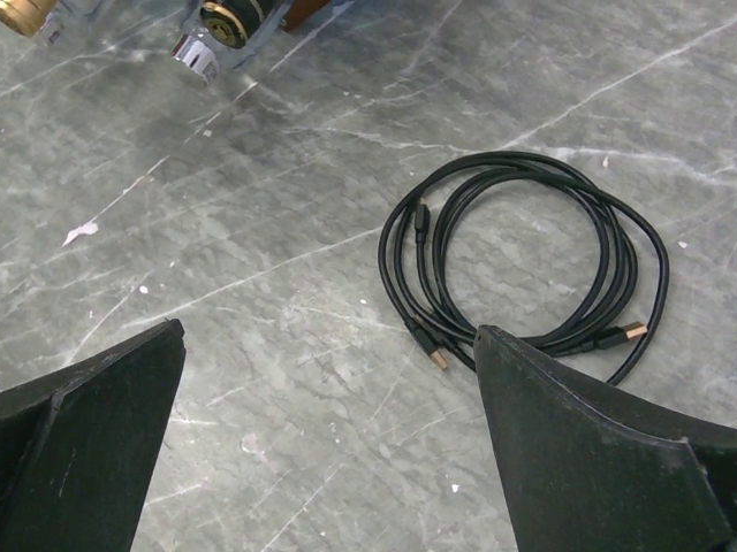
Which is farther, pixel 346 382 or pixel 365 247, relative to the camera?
pixel 365 247

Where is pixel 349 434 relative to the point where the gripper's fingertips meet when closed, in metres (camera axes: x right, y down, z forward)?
(0.000, 0.086, 0.181)

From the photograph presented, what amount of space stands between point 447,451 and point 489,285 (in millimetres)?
114

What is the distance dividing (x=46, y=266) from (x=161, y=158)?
13.0 cm

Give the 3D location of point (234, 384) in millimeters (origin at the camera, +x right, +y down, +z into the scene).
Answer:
(-95, 77, 348)

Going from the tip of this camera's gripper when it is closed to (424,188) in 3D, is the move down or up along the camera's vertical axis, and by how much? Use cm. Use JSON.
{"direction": "up", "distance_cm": 8.3}

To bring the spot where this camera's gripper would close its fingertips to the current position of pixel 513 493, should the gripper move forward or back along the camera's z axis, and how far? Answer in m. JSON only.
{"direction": "back", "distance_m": 0.032}

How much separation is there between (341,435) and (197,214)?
0.676 ft

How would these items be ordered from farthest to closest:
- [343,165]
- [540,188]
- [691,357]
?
[343,165], [540,188], [691,357]

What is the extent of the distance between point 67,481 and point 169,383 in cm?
5.0

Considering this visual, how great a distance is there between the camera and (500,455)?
0.419 ft

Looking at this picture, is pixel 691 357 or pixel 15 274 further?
pixel 15 274

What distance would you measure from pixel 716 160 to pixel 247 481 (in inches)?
15.44

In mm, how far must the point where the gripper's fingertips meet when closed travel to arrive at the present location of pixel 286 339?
212

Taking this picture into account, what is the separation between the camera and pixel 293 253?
1.228 feet

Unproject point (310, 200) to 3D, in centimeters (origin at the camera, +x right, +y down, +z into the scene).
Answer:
(-4.6, -5.8, 38.6)

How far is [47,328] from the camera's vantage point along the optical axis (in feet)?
1.25

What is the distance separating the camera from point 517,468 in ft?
0.37

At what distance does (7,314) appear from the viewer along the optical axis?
38.8 centimetres

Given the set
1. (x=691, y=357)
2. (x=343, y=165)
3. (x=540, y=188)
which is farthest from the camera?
(x=343, y=165)

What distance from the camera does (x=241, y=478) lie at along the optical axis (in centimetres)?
32.8

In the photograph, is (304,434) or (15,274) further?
(15,274)

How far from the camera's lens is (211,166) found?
407mm

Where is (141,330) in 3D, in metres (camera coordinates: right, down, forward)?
(-0.172, 0.041, 0.370)

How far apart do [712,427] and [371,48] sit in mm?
412

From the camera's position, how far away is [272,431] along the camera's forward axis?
33.5 cm

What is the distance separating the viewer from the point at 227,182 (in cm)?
40.1
